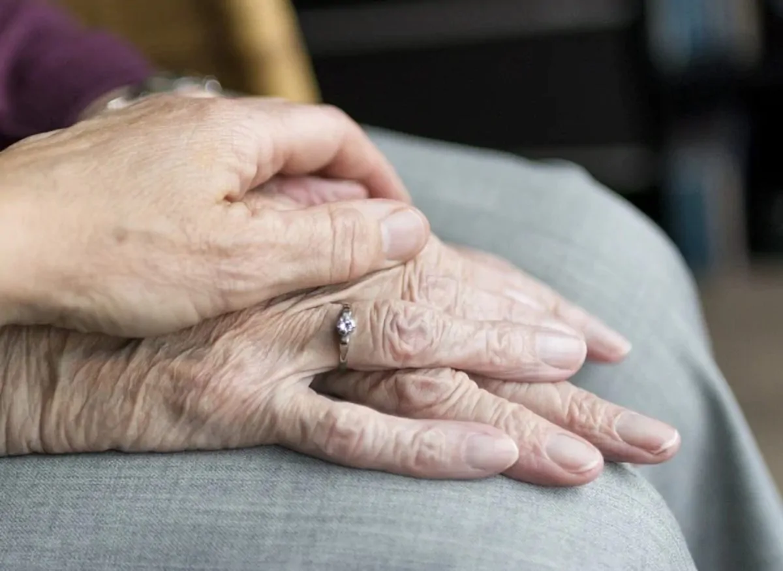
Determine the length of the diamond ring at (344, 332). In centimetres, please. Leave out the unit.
2
